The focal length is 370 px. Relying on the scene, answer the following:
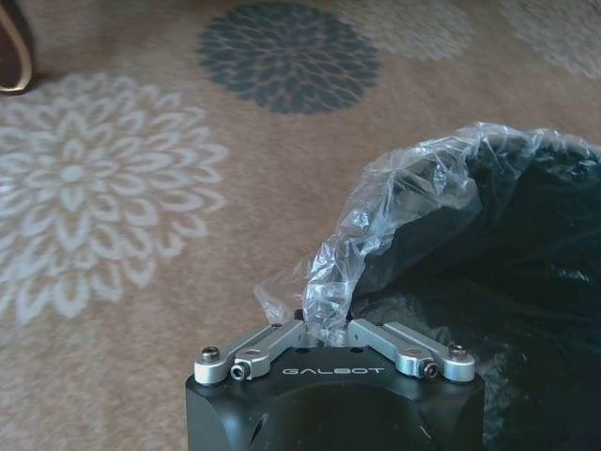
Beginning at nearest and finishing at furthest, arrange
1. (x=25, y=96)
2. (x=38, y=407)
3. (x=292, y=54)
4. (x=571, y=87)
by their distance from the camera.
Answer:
(x=38, y=407) → (x=25, y=96) → (x=292, y=54) → (x=571, y=87)

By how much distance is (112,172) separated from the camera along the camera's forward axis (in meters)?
0.550

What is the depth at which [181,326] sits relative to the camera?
17.71 inches

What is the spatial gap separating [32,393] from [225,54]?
632 mm

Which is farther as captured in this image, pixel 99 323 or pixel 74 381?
pixel 99 323

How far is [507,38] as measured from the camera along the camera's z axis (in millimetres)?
894

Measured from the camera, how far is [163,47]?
0.711 m

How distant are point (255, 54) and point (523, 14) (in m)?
0.742

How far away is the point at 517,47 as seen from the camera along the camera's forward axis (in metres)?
0.878

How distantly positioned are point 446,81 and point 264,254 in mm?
558

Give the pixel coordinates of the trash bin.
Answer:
(508, 272)

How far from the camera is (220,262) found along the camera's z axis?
49.9 cm

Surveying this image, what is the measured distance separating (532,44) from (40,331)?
1.137 meters

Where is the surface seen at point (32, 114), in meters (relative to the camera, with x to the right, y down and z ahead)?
(-0.430, -0.185, 0.586)

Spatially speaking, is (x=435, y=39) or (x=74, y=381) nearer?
(x=74, y=381)

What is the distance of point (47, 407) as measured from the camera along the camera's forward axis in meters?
0.388

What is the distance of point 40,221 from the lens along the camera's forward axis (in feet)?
1.623

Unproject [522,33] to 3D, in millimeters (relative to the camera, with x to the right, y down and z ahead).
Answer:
(549, -490, 914)
